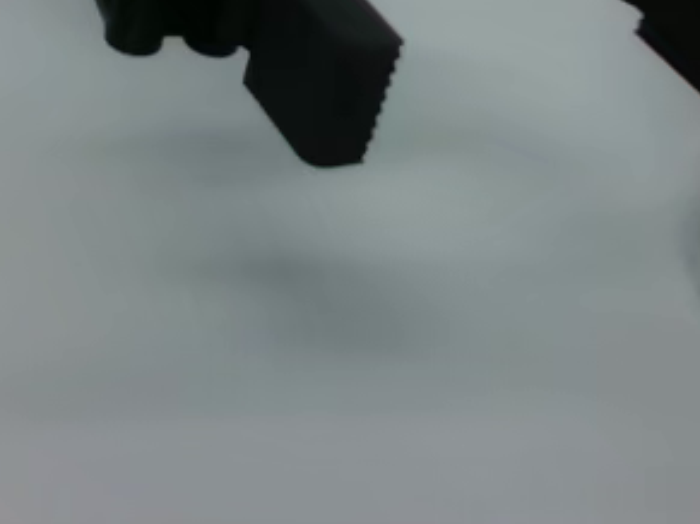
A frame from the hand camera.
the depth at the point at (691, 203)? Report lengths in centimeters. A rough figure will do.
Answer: Roughly 35 centimeters from the viewpoint.
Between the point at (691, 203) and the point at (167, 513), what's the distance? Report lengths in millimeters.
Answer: Around 153 millimeters, point to point.
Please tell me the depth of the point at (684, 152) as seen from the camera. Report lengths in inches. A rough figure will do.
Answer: It's 14 inches away.
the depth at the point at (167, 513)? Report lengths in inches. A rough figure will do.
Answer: Roughly 10 inches from the viewpoint.
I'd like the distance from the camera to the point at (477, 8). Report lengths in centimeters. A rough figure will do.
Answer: The point at (477, 8) sits about 41 centimeters away.
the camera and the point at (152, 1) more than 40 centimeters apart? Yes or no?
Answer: No
